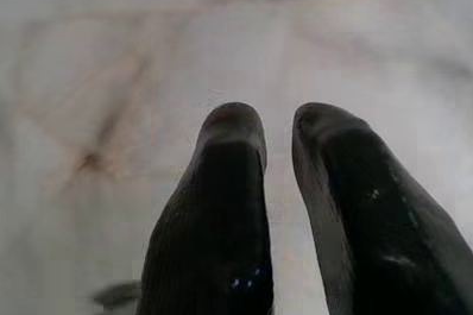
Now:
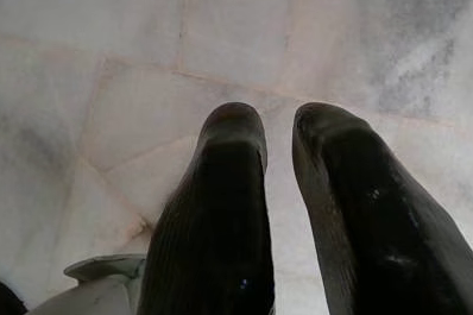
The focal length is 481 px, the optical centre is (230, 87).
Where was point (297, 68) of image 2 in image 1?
out of view
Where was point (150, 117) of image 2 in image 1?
[73, 60]
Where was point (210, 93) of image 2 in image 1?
[123, 26]
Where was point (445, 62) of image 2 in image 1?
out of view
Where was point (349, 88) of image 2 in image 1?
out of view
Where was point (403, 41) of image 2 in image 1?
out of view
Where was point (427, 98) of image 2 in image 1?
out of view
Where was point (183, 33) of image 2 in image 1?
out of view
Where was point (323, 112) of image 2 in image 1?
on the gripper
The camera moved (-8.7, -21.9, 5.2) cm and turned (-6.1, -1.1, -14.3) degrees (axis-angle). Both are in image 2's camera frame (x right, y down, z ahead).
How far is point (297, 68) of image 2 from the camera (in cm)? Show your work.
In image 1: out of view, so can't triangulate
Estimated depth ≈ 67.0 cm
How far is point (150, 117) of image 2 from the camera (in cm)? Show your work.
In image 1: (73, 60)
Lens distortion: small
Without the rotation = (73, 60) rotated by (6.1, 1.1, 14.3) degrees = (99, -28)
Parallax in y = -28 - 117 = -145 px
Pixels from centre = -28 - 87 = -115 px
Depth = (focal length · move down - pixels from centre · move ahead) / parallax = (481 · (-21.9) - (-115) · 5.2) / (-145) = (-10533.9 - (-598)) / (-145) = -9935.9 / (-145) = 68.5 cm
